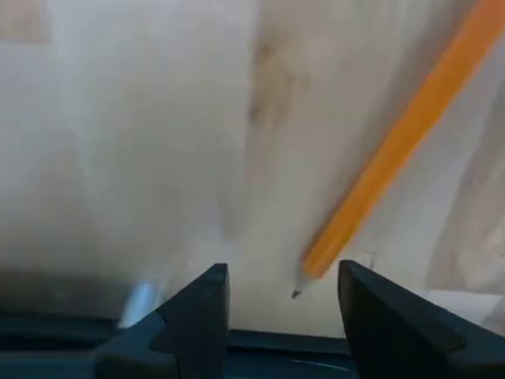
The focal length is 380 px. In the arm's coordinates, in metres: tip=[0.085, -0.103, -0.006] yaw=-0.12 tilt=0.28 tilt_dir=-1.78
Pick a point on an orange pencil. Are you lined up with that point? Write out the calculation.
Orange pencil: pixel (490, 19)
Where the gripper would land: (280, 246)
Offset right in the picture ≈ 0.044 m
Offset up in the picture ≈ 0.066 m
Picture right, in the arm's axes = (cos(yaw), sin(yaw)) = (cos(-0.12), sin(-0.12)) = (0.993, -0.120)
Picture up, in the arm's axes = (-sin(yaw), cos(yaw)) = (0.120, 0.993)
Move = offset right * picture right + offset up * picture up = 0.044 * (0.993, -0.120) + 0.066 * (0.120, 0.993) = (0.052, 0.060) m
New position = tip + move = (0.085, -0.103) + (0.052, 0.060) = (0.137, -0.043) m
Distance to move = sqrt(0.052^2 + 0.060^2) = 0.079 m
Lined up (within 0.02 m)? 0.079 >= 0.02, so no
